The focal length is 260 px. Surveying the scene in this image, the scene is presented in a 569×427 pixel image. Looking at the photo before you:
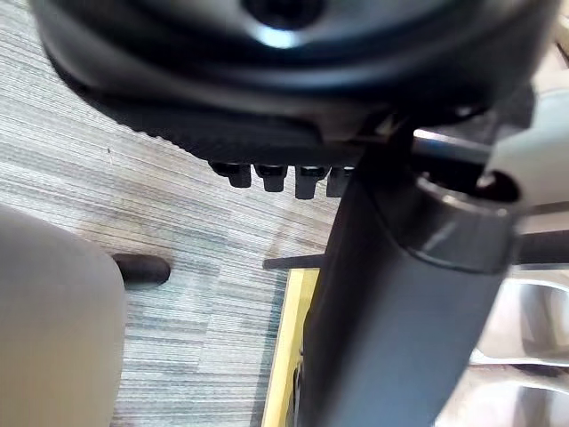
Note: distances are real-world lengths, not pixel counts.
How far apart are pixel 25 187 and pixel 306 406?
604mm

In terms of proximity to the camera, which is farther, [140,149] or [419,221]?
[140,149]

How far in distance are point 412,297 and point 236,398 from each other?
25.76 inches

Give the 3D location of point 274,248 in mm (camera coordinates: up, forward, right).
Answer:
(-53, 636, -53)

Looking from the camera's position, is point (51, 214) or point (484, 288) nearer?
point (484, 288)

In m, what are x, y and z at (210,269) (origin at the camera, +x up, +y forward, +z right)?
(-0.093, 0.568, -0.185)

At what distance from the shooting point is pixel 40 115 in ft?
1.497

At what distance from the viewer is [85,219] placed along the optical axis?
0.478m

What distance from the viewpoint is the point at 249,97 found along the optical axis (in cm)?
4.4

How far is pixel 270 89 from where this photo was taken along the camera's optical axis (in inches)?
1.68

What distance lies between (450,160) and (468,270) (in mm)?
19

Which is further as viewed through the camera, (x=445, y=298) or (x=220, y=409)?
(x=220, y=409)

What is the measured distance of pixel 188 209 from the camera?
55.4 cm

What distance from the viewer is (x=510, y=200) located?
0.045 m

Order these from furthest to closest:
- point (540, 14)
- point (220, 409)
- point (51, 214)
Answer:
point (220, 409)
point (51, 214)
point (540, 14)

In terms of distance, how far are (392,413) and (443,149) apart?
2.37 inches

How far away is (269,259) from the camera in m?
0.600

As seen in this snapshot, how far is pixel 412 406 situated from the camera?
6.1 centimetres

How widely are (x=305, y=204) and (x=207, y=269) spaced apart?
0.285m

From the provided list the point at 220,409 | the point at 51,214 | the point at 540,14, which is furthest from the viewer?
the point at 220,409

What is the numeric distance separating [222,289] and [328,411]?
546 millimetres

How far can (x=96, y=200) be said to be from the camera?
19.13 inches

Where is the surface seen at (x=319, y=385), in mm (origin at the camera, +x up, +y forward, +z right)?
(-39, 64, 6)
